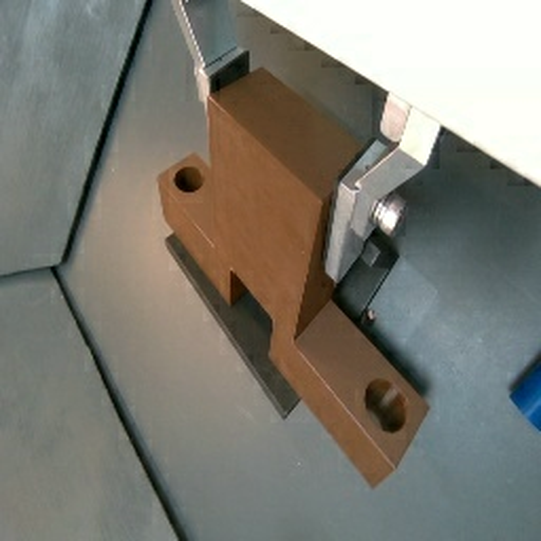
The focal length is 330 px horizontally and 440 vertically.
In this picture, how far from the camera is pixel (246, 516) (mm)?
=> About 236 mm.
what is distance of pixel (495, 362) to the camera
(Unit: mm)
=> About 160 mm.
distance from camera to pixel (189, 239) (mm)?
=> About 211 mm.
